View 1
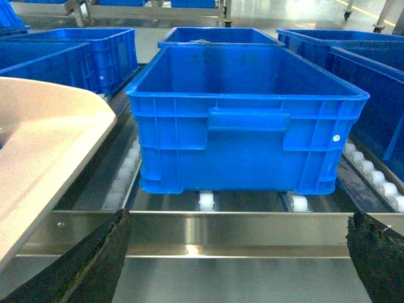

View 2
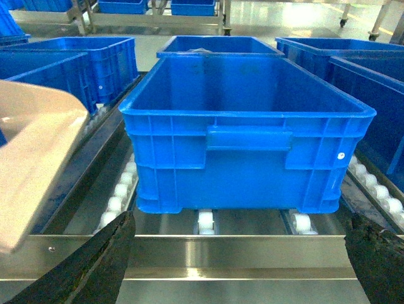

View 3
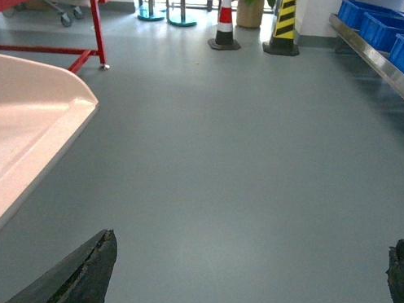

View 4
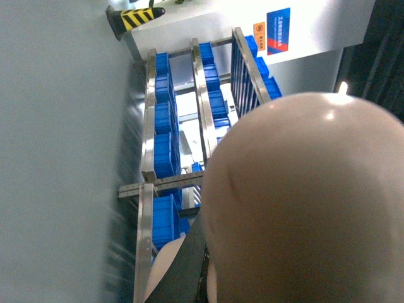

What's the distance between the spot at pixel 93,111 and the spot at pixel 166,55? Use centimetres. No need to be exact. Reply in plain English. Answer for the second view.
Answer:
A string stretched from the spot at pixel 93,111 to the spot at pixel 166,55 would measure 28 cm.
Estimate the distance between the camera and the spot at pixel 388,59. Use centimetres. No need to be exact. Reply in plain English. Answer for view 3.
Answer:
The distance from the camera to the spot at pixel 388,59 is 202 cm.
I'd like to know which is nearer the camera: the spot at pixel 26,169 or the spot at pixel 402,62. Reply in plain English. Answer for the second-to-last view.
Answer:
The nearer to the camera, of the spot at pixel 26,169 and the spot at pixel 402,62, is the spot at pixel 26,169.
